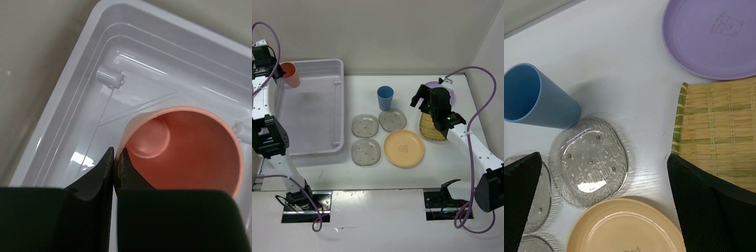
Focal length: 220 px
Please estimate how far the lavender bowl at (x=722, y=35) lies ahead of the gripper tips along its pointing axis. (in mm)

About 242 mm, forward only.

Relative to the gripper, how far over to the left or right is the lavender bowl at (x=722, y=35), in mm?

175 mm to the right, approximately.

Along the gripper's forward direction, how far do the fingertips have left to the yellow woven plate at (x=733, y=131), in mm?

It's 106 mm.

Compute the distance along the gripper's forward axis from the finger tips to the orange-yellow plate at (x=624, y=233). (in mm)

Roughly 9 mm.

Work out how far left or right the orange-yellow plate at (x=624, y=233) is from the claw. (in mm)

From here, 24 mm to the right.

